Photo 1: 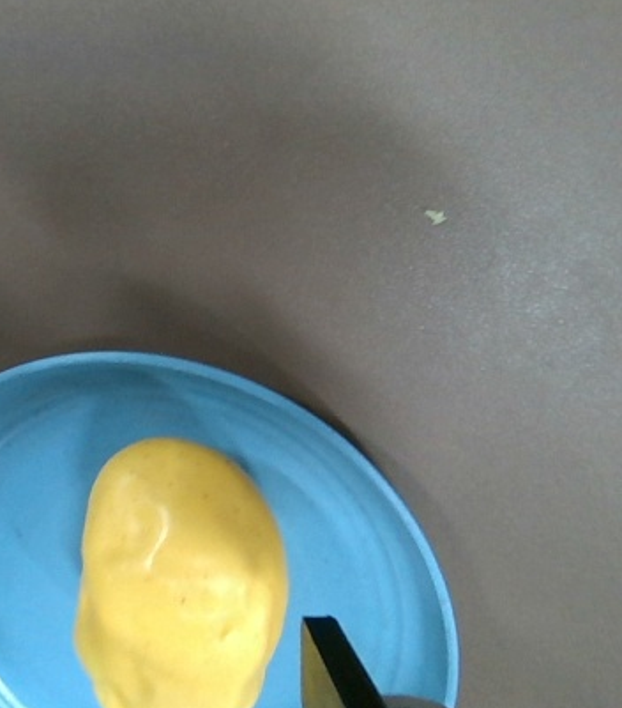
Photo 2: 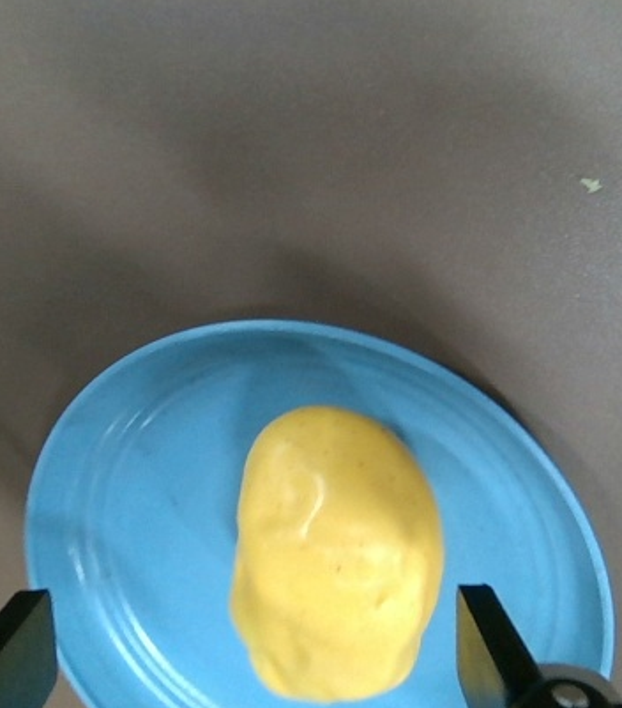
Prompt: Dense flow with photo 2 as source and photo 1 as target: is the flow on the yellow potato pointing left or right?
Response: left

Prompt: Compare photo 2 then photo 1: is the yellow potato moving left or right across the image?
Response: left

